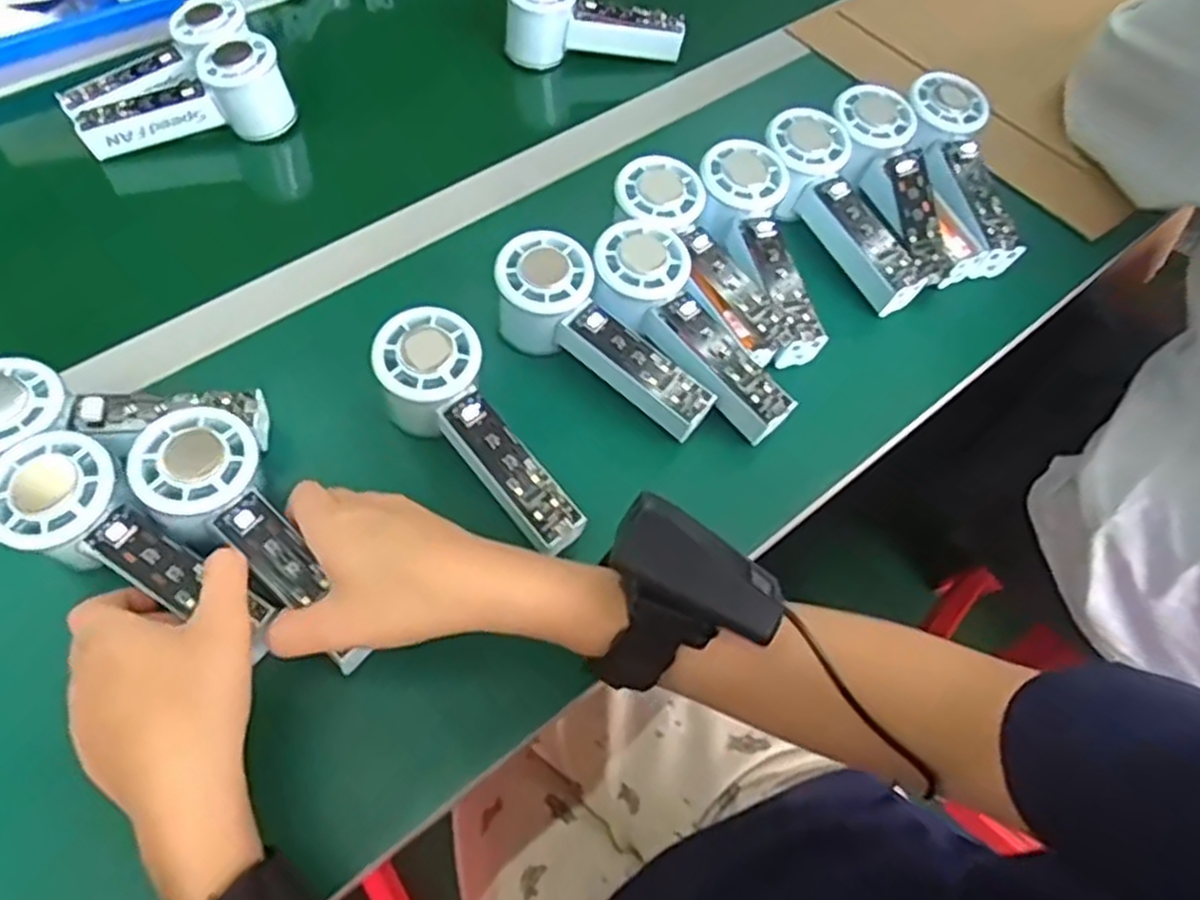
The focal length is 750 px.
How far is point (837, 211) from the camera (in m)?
0.497
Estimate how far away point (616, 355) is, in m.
0.433
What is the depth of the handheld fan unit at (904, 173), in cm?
52.6
